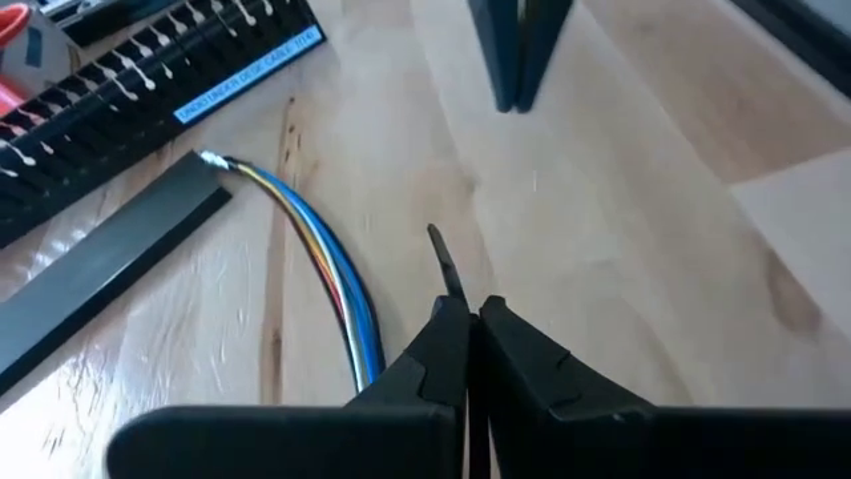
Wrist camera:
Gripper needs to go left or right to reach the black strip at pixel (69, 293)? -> Going by the photo, left.
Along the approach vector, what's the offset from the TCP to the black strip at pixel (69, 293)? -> It's 10.3 centimeters.
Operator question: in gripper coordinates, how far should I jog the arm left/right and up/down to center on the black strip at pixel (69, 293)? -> You'd move 19.8 centimeters to the left and 4.5 centimeters down.
